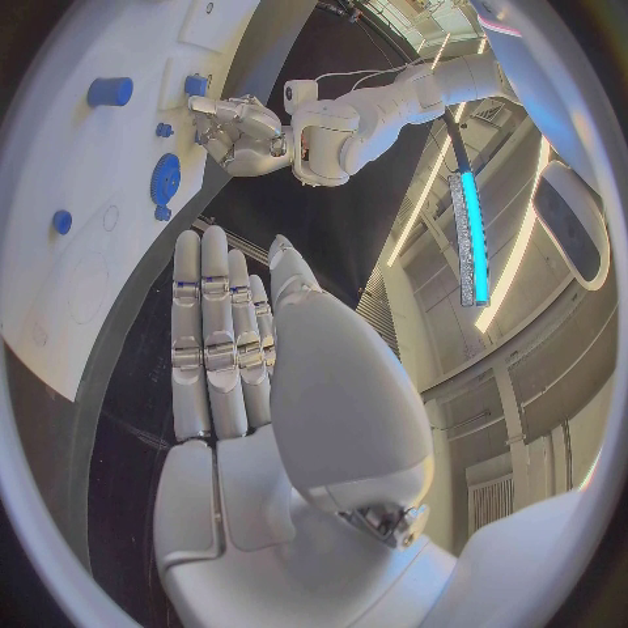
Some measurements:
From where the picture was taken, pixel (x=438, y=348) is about 2.2 m away.
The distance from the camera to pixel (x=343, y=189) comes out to 1.1 m.
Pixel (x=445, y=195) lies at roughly 2.4 m from the camera.
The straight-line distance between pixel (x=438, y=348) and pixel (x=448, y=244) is 1.2 m.
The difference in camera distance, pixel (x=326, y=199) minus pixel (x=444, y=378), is -0.5 m.
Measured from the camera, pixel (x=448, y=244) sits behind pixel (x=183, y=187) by 1.7 m.
